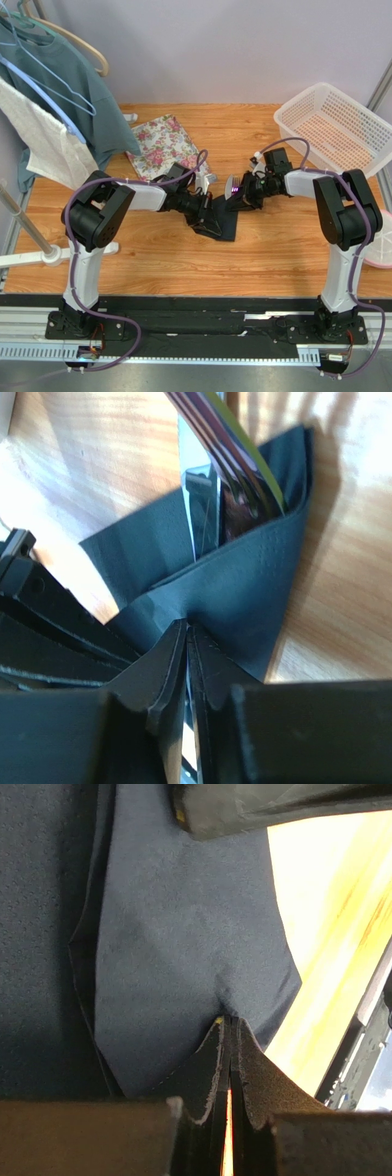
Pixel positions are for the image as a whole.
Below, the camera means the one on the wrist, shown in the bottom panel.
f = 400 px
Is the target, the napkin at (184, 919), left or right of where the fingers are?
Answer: Left
